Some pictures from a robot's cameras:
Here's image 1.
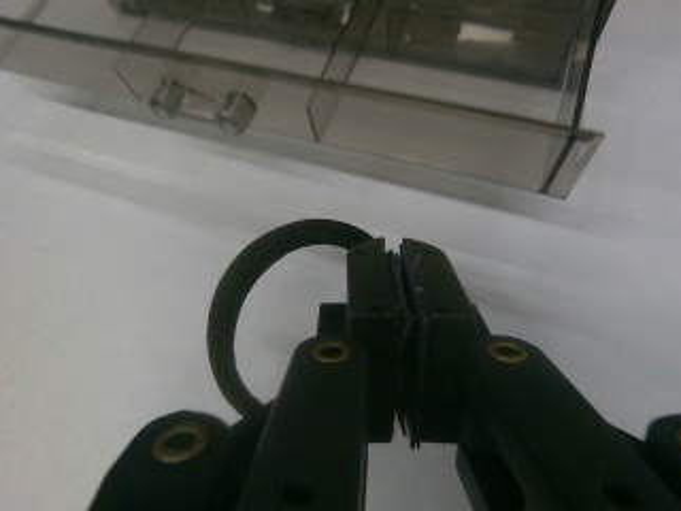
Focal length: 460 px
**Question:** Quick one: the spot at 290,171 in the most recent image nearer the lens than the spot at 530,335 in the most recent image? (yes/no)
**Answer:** no

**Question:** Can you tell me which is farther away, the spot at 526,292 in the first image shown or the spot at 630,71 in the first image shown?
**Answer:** the spot at 630,71 in the first image shown

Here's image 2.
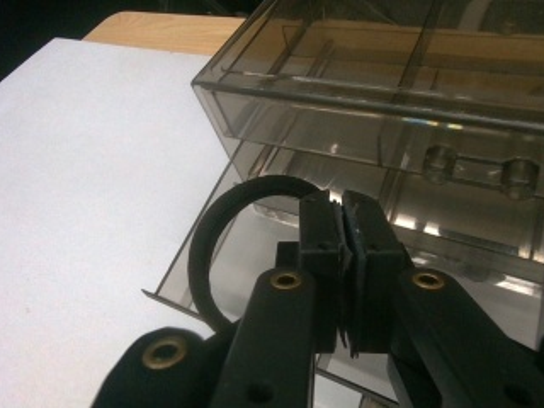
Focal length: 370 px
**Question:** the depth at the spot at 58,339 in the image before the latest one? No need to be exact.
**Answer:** 17 cm

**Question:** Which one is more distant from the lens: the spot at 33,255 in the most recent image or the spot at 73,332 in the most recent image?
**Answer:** the spot at 33,255 in the most recent image

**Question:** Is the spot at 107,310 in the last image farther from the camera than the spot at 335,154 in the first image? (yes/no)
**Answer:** yes

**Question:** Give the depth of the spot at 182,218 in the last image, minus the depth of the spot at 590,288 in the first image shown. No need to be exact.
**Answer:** 11 cm

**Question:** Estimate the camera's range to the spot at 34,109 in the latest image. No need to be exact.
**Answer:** 40 cm

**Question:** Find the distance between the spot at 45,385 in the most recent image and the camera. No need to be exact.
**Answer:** 22 cm

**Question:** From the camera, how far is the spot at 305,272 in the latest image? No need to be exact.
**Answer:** 7 cm

